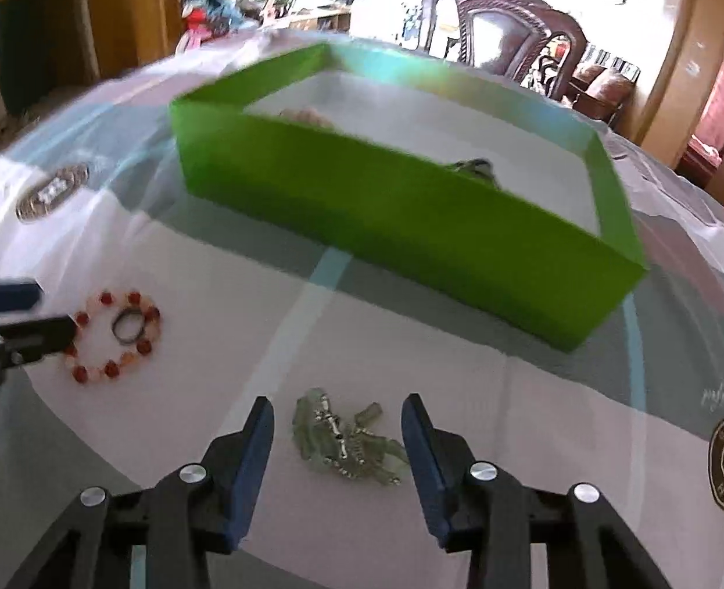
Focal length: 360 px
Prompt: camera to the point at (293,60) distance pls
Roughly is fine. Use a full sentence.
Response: Along the camera's viewing axis, the point at (293,60) is 27 centimetres out.

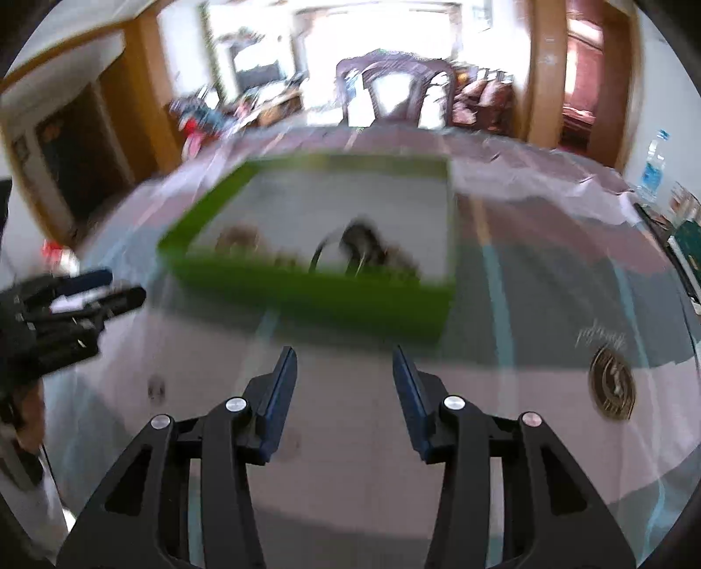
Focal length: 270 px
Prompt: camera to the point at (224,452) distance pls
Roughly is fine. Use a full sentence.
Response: Along the camera's viewing axis, the point at (224,452) is 5 centimetres out.

